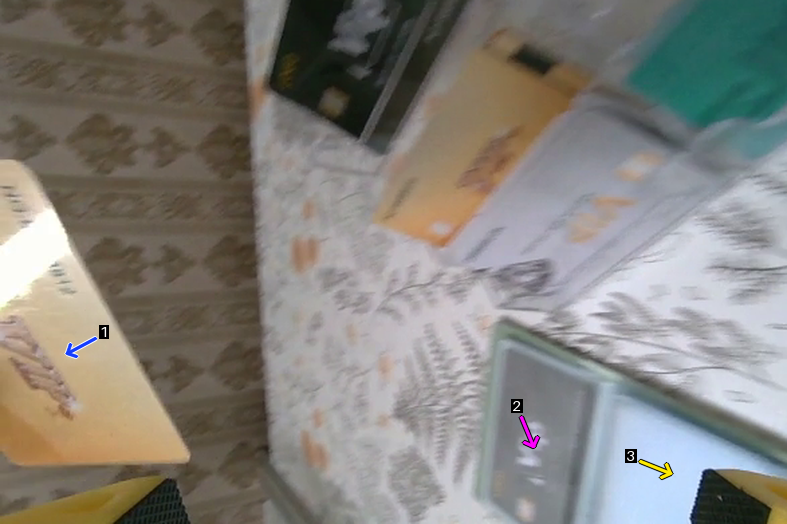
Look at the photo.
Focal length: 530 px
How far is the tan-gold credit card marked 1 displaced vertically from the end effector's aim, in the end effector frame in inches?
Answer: 0.4 up
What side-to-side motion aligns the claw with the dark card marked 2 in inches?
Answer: 1.9 to the right
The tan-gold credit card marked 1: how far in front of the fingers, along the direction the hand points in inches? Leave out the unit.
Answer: 1.3
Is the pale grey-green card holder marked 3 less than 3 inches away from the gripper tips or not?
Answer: no
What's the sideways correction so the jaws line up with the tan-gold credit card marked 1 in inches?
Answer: 3.4 to the left
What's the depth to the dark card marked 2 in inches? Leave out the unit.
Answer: 9.6
